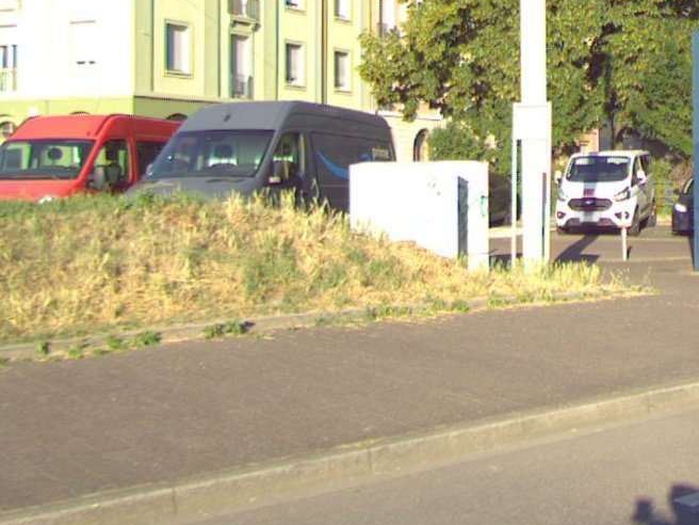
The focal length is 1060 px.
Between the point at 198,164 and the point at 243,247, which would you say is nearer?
the point at 243,247

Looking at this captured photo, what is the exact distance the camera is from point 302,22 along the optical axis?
1883 inches

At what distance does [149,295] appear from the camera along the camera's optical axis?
9.17 m

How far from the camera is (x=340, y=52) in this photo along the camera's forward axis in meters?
50.6

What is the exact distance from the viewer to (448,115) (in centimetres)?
3311

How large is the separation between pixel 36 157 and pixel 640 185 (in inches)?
548

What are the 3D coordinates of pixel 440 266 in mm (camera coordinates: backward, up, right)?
(-11299, -39, 977)

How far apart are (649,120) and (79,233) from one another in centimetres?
2220

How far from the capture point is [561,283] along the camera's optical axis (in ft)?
37.3

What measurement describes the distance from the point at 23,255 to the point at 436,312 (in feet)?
11.4

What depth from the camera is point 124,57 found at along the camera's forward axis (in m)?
40.1

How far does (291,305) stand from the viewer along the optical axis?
933cm

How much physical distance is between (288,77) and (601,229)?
982 inches

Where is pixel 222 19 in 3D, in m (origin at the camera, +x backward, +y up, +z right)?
(-43.70, 9.49, -5.07)

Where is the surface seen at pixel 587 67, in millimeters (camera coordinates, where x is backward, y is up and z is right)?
(-34299, 6196, 7929)

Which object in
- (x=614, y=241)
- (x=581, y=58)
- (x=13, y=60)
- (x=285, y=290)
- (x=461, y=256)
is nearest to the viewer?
(x=285, y=290)

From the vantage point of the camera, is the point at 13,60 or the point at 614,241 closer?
the point at 614,241

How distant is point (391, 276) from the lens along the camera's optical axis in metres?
10.5

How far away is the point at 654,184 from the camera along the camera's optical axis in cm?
2864

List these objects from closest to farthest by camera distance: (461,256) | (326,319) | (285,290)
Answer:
1. (326,319)
2. (285,290)
3. (461,256)

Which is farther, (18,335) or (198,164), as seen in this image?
(198,164)

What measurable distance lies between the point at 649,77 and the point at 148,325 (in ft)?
77.5

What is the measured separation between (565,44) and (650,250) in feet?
42.8
